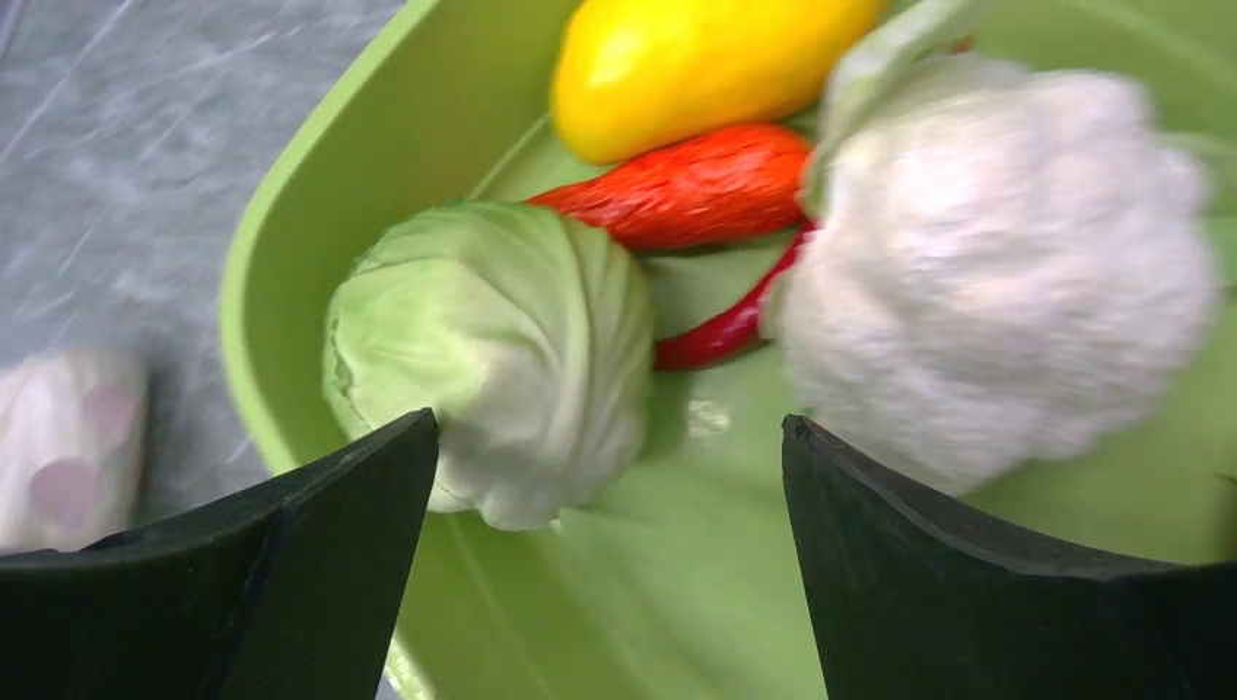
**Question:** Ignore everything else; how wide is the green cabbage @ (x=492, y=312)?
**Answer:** 9.3 centimetres

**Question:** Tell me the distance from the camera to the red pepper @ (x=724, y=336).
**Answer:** 21.6 centimetres

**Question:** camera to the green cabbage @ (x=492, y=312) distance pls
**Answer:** 16.2 centimetres

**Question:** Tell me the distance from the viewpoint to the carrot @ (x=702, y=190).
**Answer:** 20.2 centimetres

